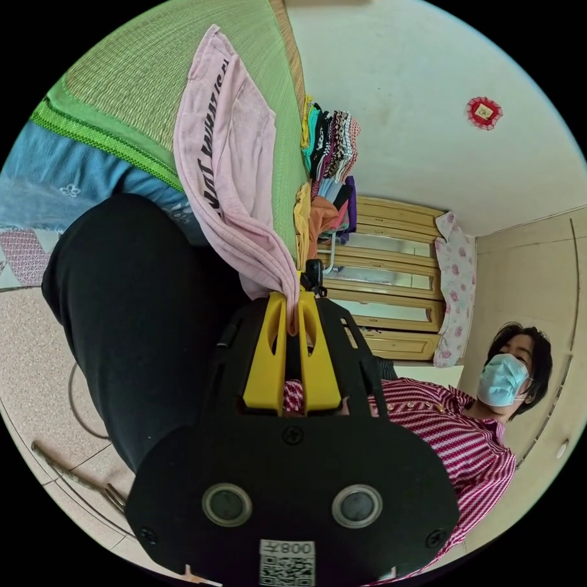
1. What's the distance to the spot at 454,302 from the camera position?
It's 1561 mm away.
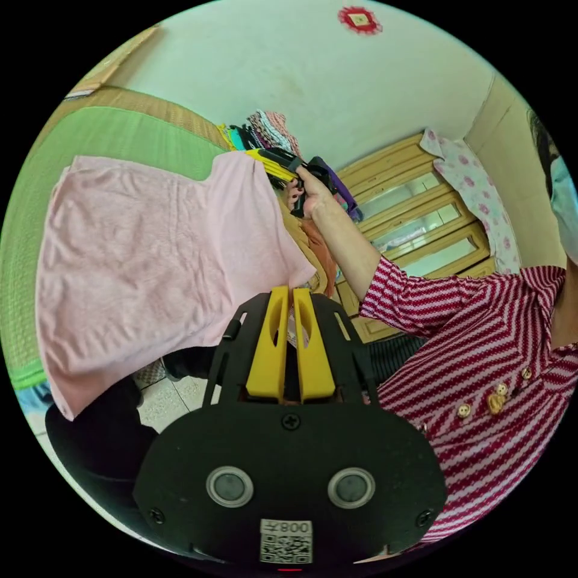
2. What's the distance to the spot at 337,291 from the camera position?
It's 1840 mm away.
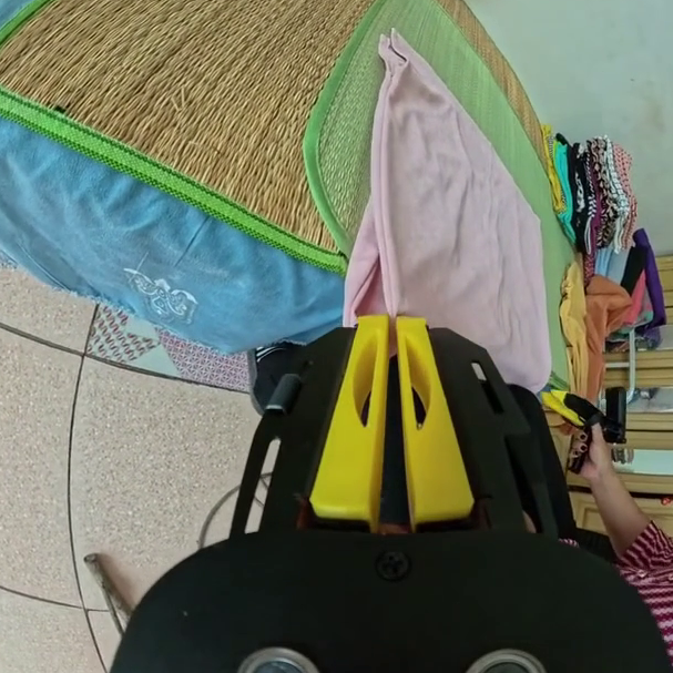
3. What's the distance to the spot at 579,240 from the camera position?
It's 887 mm away.
